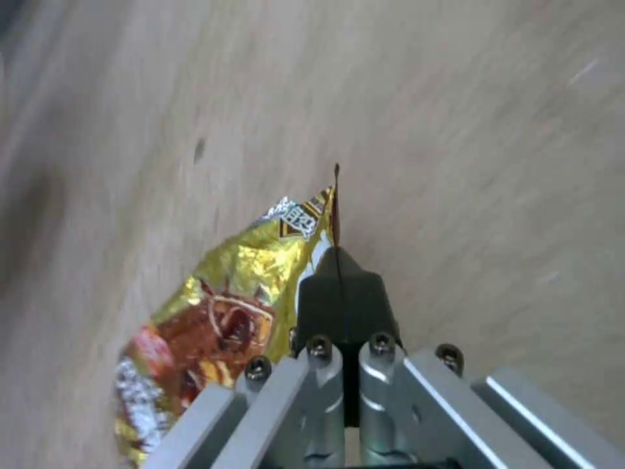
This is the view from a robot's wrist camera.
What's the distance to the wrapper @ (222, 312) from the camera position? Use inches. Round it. Approx. 7 inches.
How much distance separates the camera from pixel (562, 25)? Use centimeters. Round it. Approx. 17 centimeters.
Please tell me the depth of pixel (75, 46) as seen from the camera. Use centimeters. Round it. Approx. 45 centimeters.
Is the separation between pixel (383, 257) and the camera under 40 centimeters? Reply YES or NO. YES.
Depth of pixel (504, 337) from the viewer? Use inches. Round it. Approx. 6 inches.
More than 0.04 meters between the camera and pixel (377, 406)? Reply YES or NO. YES.
